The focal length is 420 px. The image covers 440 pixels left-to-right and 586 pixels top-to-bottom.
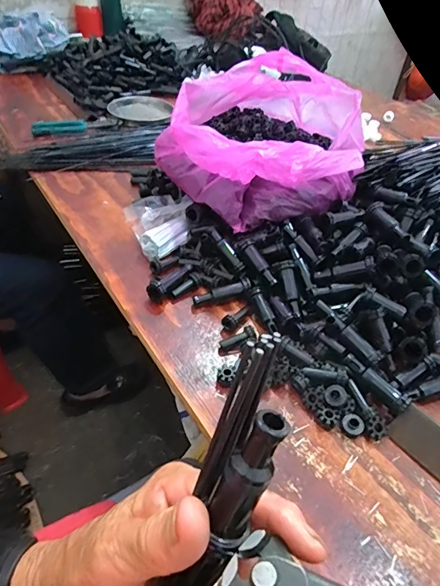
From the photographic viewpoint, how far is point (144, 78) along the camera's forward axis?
3.127ft

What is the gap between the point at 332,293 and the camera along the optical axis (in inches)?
18.35

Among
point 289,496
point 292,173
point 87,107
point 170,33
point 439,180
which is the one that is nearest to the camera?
point 289,496

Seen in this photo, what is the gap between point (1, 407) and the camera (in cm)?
114.9

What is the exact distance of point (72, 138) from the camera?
2.484ft

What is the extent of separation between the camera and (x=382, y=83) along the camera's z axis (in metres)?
2.048

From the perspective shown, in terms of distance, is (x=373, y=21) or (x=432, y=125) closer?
(x=432, y=125)

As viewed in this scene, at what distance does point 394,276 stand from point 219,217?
0.224m

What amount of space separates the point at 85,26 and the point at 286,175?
1.095 m

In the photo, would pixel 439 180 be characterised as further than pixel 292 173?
Yes

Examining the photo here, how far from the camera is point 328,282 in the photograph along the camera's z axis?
467mm

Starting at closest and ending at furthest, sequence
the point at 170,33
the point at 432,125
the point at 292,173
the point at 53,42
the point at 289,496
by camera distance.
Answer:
the point at 289,496 < the point at 292,173 < the point at 432,125 < the point at 53,42 < the point at 170,33

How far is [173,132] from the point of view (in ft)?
1.720

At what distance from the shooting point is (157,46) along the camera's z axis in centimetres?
101.9

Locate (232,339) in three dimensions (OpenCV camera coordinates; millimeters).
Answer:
(13, 49, 434)

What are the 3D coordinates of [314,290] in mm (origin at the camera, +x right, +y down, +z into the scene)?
(105, -2, 468)

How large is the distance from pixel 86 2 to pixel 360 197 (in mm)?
1106

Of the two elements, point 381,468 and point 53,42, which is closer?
point 381,468

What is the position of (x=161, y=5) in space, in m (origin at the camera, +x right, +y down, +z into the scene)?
(-0.192, -0.952, 1.385)

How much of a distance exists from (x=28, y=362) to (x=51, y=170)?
813mm

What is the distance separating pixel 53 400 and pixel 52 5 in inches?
46.44

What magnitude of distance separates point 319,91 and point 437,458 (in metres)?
0.487

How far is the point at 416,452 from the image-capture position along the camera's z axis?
1.187 feet
